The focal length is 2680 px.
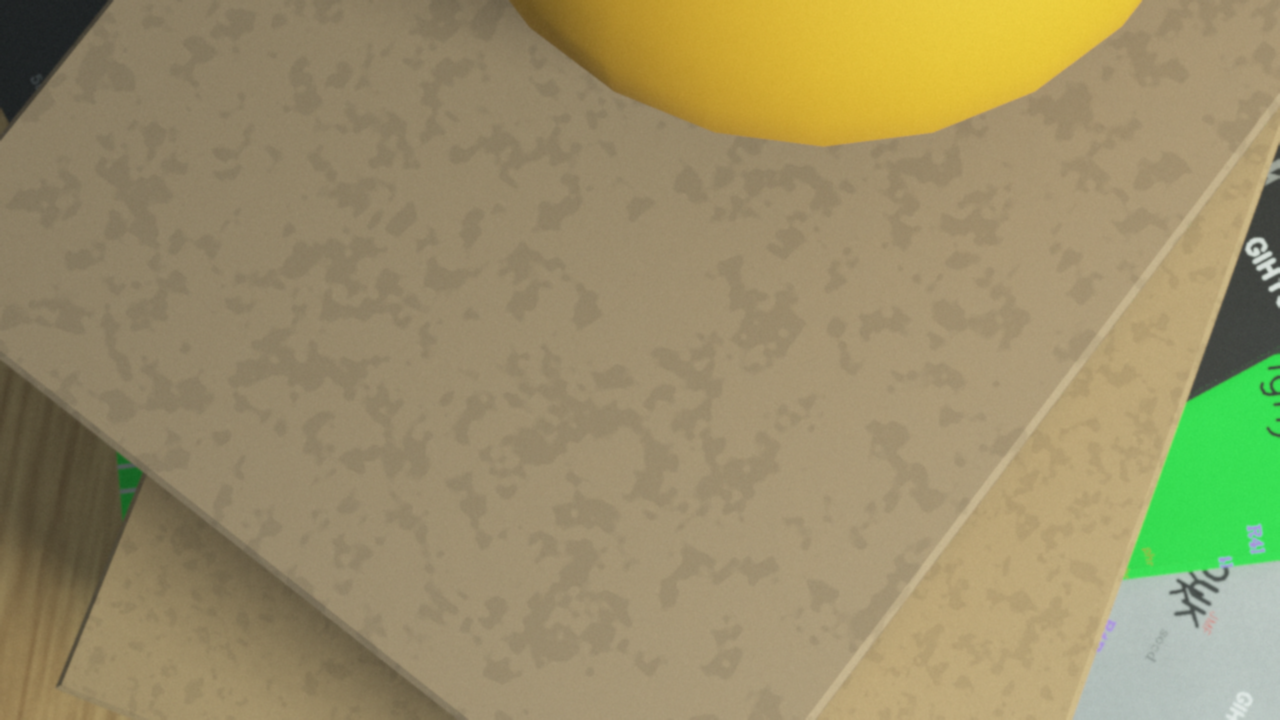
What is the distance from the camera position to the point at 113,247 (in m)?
0.299

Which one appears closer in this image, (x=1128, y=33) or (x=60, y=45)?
(x=1128, y=33)

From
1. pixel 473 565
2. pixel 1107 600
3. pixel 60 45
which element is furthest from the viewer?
pixel 60 45

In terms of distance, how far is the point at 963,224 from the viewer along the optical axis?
0.294 m

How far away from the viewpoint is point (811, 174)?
29.6 centimetres

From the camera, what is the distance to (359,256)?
0.297 m

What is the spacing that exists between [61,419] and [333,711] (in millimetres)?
129

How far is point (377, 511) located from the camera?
0.961ft

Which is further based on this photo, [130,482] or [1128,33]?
[130,482]

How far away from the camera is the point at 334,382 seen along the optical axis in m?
0.295

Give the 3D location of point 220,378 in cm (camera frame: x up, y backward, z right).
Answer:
(-0.2, -29.6, -4.6)

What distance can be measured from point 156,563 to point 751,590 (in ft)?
0.274

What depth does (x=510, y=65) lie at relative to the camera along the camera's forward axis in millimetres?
299

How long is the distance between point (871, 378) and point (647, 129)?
37 mm

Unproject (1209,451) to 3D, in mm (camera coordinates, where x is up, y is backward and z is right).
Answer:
(-13, -370, 79)

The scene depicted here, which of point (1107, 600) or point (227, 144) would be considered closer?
point (227, 144)

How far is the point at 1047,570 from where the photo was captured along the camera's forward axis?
32.5 centimetres

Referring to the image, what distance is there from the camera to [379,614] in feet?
0.955

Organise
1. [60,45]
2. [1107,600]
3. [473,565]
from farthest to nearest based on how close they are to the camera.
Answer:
[60,45]
[1107,600]
[473,565]

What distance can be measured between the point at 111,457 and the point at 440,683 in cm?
16.1

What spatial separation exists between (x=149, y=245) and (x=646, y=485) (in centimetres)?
6.2

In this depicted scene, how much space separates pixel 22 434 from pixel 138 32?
5.93 inches

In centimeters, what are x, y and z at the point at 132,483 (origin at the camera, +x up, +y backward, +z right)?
(-1.7, -37.8, -7.2)
